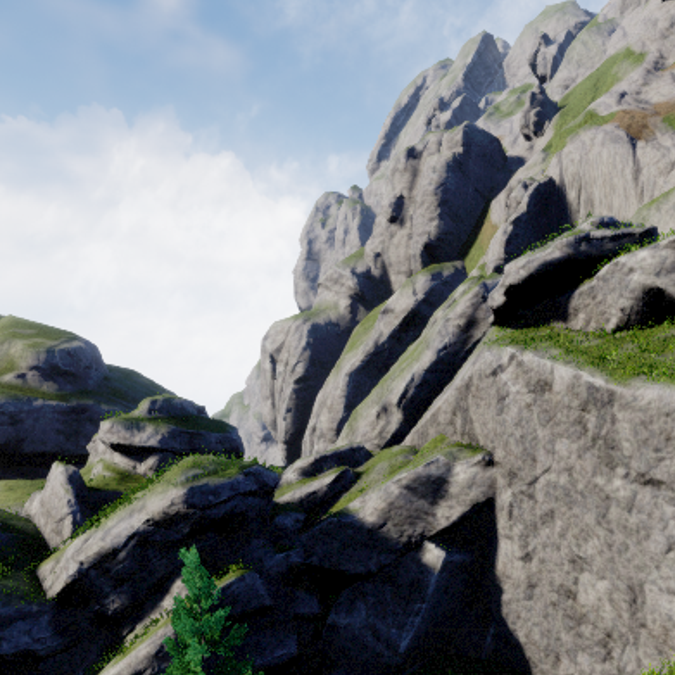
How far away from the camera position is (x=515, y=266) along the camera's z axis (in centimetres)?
3014

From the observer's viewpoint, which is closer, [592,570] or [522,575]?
[592,570]

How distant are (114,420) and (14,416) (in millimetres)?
18168

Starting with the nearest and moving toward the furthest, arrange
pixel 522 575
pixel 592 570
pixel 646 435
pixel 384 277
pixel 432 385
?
pixel 646 435
pixel 592 570
pixel 522 575
pixel 432 385
pixel 384 277

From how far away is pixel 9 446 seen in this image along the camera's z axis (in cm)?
5085

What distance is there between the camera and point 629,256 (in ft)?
85.0

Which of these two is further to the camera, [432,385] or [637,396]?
[432,385]

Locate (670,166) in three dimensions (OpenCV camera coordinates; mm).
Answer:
(28195, -14404, 44560)

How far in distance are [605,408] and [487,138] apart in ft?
203

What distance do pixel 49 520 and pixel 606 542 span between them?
98.1ft

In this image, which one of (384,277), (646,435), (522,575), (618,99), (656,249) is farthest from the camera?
(384,277)

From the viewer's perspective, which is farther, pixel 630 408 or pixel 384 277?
pixel 384 277

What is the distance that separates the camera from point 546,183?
173ft

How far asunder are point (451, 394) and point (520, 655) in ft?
50.2

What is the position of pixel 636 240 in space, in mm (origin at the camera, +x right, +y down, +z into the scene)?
(16585, -5355, 29104)

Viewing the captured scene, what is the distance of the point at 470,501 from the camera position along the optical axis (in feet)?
97.6

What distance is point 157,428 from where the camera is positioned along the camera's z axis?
3774cm

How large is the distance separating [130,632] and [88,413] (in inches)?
1215

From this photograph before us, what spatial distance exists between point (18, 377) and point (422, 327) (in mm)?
40074

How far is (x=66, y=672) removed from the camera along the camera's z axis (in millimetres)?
29991

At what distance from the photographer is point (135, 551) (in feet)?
90.7

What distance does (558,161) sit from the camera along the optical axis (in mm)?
54767

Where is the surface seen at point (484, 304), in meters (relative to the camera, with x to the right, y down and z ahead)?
(12.42, -2.67, 45.17)
